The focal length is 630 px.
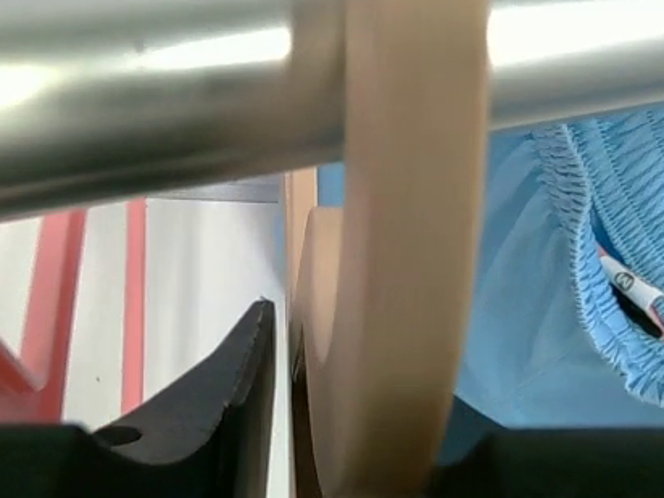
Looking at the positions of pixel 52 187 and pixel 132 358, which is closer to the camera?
pixel 52 187

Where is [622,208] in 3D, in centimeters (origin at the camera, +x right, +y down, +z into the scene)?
(12.3, -1.7, 26.8)

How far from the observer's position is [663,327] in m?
0.261

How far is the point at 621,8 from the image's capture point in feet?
0.214

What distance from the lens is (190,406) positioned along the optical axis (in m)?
0.087

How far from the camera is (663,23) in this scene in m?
0.066

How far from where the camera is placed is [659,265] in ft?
0.872

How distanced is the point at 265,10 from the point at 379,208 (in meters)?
0.021

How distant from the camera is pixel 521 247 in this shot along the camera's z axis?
0.935 feet

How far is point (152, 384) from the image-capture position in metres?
0.551

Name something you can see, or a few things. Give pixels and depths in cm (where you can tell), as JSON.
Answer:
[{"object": "rail", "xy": [44, 89], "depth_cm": 5.2}, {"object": "bare tan hanger", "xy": [390, 170]}]

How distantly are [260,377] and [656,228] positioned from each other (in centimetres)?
22.6

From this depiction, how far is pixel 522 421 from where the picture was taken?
0.367 meters

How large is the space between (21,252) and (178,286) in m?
0.152

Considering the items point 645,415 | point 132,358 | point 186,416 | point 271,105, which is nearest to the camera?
point 271,105

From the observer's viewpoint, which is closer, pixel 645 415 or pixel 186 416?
pixel 186 416

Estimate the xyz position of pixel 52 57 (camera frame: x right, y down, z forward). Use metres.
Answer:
(-0.024, -0.016, 0.052)

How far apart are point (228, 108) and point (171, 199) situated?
600 millimetres
